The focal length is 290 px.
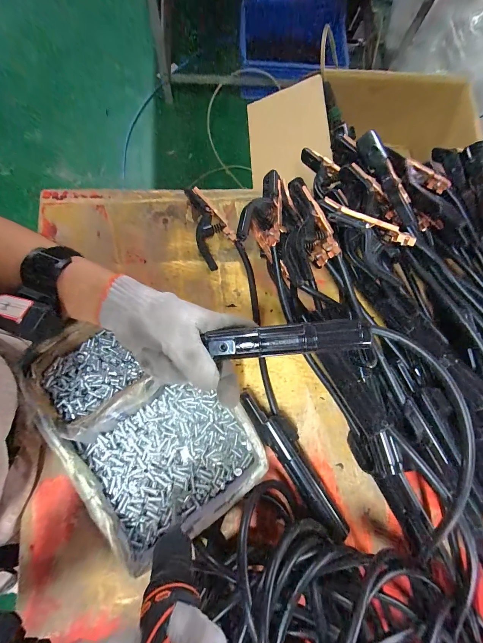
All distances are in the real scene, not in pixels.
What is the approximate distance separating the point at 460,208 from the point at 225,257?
12.55 inches

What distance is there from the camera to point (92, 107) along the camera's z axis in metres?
1.102

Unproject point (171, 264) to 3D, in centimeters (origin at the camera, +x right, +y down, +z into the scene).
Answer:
(-9.6, -7.9, 39.5)

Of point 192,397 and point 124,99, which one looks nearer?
point 192,397

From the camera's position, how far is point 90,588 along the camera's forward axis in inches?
12.51

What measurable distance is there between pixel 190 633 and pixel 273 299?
0.325 meters

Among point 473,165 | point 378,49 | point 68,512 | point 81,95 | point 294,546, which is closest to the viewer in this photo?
point 294,546

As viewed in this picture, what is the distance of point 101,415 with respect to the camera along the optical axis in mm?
301

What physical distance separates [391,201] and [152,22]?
121.7cm

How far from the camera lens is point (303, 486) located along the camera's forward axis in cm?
32.9

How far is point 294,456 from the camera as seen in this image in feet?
1.097

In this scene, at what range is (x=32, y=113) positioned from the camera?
109.1 centimetres

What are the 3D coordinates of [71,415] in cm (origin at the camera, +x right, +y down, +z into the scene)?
(-18.7, 10.3, 31.4)

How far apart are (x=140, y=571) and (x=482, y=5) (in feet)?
6.348

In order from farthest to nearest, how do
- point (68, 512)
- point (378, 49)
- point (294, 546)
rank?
point (378, 49) > point (68, 512) > point (294, 546)

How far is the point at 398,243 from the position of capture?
341mm

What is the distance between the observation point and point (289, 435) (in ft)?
1.123

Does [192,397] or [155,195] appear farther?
[155,195]

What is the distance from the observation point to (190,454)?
1.060 feet

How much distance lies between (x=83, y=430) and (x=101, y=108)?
4.244ft

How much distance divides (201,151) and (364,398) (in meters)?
1.299

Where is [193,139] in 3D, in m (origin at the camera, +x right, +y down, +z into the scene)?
(-0.212, -0.797, 1.254)

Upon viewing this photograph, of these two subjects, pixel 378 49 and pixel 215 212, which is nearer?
pixel 215 212
